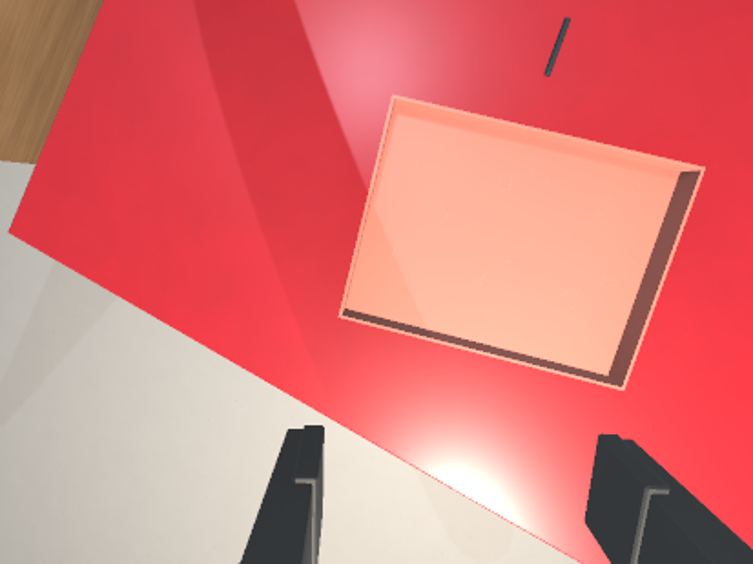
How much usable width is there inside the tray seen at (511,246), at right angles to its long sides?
15.5cm
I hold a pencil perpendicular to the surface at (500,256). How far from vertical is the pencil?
0 deg
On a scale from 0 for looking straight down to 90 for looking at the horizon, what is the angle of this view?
10 deg
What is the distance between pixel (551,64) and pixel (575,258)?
13.6cm
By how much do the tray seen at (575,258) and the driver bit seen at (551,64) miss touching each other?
4.0cm
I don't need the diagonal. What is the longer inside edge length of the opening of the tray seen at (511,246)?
20.5cm
